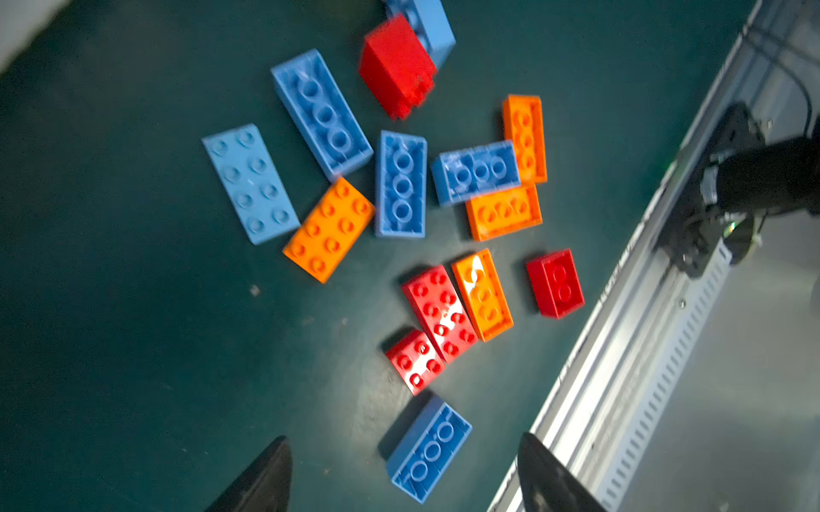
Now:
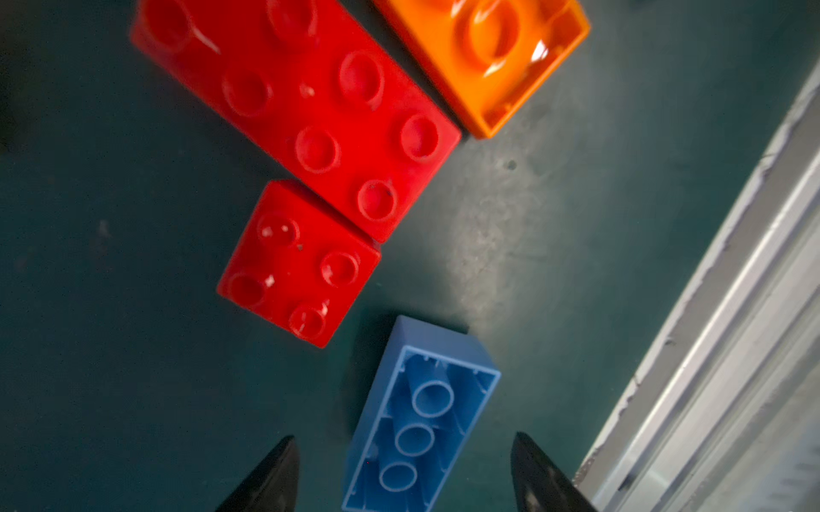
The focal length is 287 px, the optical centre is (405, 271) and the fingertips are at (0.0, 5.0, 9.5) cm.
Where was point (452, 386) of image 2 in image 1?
[453, 427]
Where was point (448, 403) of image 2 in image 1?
[450, 435]
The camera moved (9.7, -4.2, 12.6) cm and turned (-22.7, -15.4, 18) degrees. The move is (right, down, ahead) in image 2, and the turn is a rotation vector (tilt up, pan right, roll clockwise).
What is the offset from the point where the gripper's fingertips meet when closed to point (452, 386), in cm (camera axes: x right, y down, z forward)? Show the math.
Match in image 1: (453, 427)
Lens distortion: small, but non-square pixels can throw off triangulation
Depth by eye ≈ 9.9 cm
Right of the camera ≈ 1.6 cm
Down from the camera ≈ 3.7 cm
From the fingertips = (right, down, depth) − fingertips = (1.6, 3.7, 9.9) − (0.0, 5.0, 9.5) = (1.6, -1.3, 0.4) cm
Between the fingers? maybe
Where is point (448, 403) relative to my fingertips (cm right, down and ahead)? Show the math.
Match in image 1: (450, 435)
Lens distortion: small, but non-square pixels can throw off triangulation
Depth by eye ≈ 9.0 cm
Right of the camera ≈ 1.4 cm
Down from the camera ≈ 3.9 cm
From the fingertips = (right, down, depth) − fingertips = (1.4, 3.9, 9.0) − (0.0, 5.0, 9.5) = (1.4, -1.1, -0.5) cm
Between the fingers? maybe
